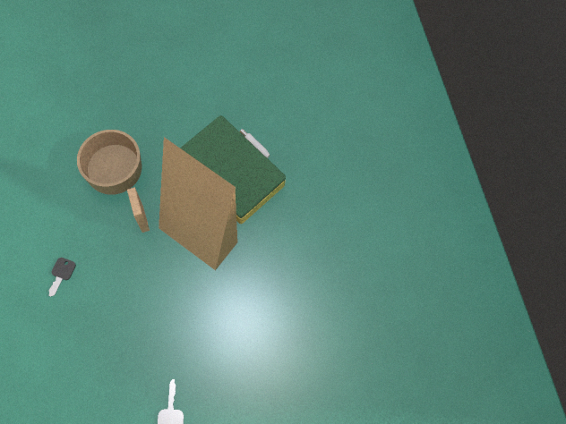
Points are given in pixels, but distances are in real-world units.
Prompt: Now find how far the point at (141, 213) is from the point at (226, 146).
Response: 13 cm

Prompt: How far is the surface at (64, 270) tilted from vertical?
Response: 90 deg

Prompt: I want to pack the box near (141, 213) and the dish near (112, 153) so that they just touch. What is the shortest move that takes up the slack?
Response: 2 cm

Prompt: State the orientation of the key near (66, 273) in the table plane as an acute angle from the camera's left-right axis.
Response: 71 deg

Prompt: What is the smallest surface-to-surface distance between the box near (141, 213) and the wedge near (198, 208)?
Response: 1 cm

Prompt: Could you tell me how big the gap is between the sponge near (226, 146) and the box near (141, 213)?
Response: 6 cm

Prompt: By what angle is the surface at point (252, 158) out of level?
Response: 0 deg

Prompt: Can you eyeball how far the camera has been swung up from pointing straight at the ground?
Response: 20 deg

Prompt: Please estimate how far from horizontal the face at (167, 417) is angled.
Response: 0 deg

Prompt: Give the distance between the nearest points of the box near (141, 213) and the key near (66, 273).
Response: 8 cm

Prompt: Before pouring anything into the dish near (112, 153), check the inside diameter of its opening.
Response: 6 cm

